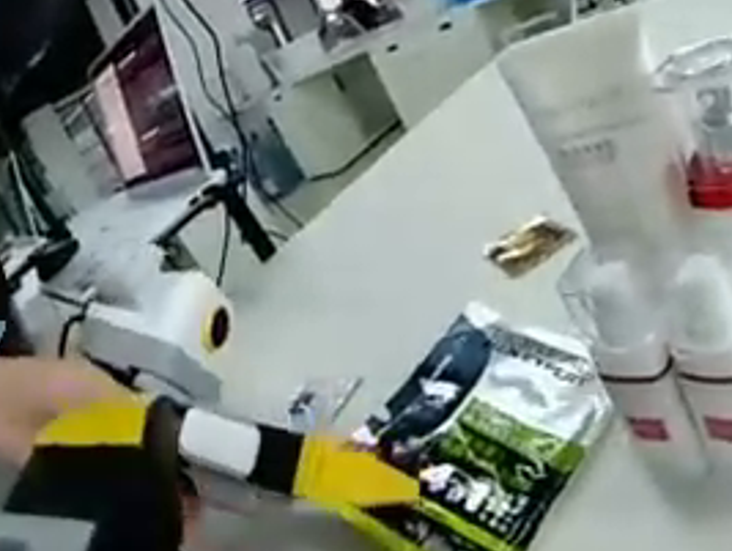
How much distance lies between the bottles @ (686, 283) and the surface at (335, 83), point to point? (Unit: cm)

397.8 centimetres

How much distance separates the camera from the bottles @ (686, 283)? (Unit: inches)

6.0 inches

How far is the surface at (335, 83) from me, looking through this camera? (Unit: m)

3.886 metres

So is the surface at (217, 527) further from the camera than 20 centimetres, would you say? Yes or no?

yes

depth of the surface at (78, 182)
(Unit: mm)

4971 millimetres

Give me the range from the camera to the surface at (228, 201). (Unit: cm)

92.0 centimetres

